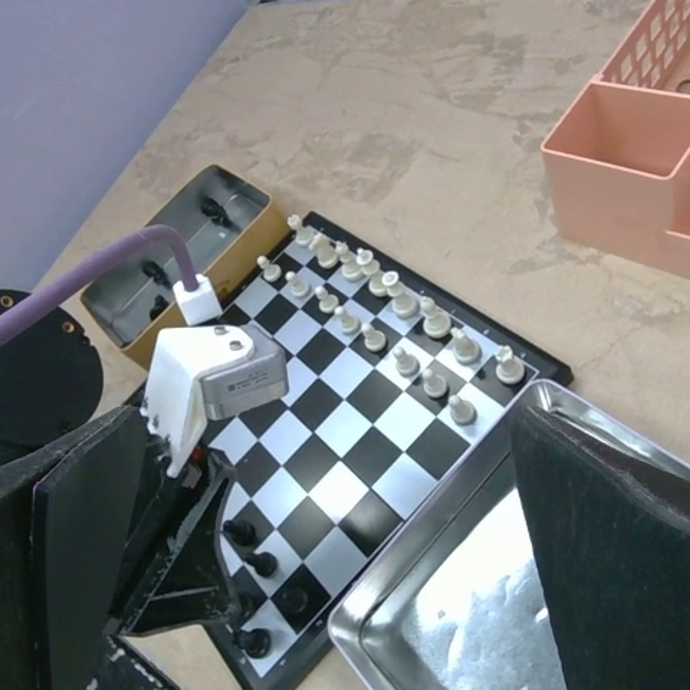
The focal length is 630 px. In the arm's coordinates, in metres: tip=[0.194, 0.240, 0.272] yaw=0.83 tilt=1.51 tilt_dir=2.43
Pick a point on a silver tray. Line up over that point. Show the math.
Silver tray: at (440, 617)
Spot straight below the gripper: (526, 626)
Gap right in the image ≈ -0.048 m
Gap up in the image ≈ 0.009 m
Image right, in the arm's axes = (cos(yaw), sin(yaw)) = (cos(0.83), sin(0.83)) = (0.675, 0.738)
Image up, in the arm's axes = (-sin(yaw), cos(yaw)) = (-0.738, 0.675)
Move = gap right * image right + gap up * image up = -0.048 * (0.675, 0.738) + 0.009 * (-0.738, 0.675) = (-0.039, -0.029) m
New position = tip + move = (0.194, 0.240) + (-0.039, -0.029) = (0.155, 0.211) m
Distance to move = sqrt((-0.039)^2 + (-0.029)^2) = 0.049 m
Lined up before moving (within 0.02 m)? 0.049 >= 0.02, so no
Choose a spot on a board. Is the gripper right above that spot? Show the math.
Board: at (344, 452)
Spot straight below the gripper: (526, 626)
Gap right in the image ≈ -0.100 m
Gap up in the image ≈ 0.118 m
Image right, in the arm's axes = (cos(yaw), sin(yaw)) = (cos(0.83), sin(0.83)) = (0.675, 0.738)
Image up, in the arm's axes = (-sin(yaw), cos(yaw)) = (-0.738, 0.675)
Move = gap right * image right + gap up * image up = -0.100 * (0.675, 0.738) + 0.118 * (-0.738, 0.675) = (-0.155, 0.006) m
New position = tip + move = (0.194, 0.240) + (-0.155, 0.006) = (0.039, 0.246) m
Distance to move = sqrt((-0.155)^2 + 0.006^2) = 0.155 m
Lined up (within 0.02 m)? 0.155 >= 0.02, so no
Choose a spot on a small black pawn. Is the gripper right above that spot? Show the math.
Small black pawn: at (250, 638)
Spot straight below the gripper: (526, 626)
Gap right in the image ≈ -0.163 m
Gap up in the image ≈ 0.003 m
Image right, in the arm's axes = (cos(yaw), sin(yaw)) = (cos(0.83), sin(0.83)) = (0.675, 0.738)
Image up, in the arm's axes = (-sin(yaw), cos(yaw)) = (-0.738, 0.675)
Move = gap right * image right + gap up * image up = -0.163 * (0.675, 0.738) + 0.003 * (-0.738, 0.675) = (-0.112, -0.118) m
New position = tip + move = (0.194, 0.240) + (-0.112, -0.118) = (0.082, 0.122) m
Distance to move = sqrt((-0.112)^2 + (-0.118)^2) = 0.163 m
Lined up (within 0.02 m)? 0.163 >= 0.02, so no
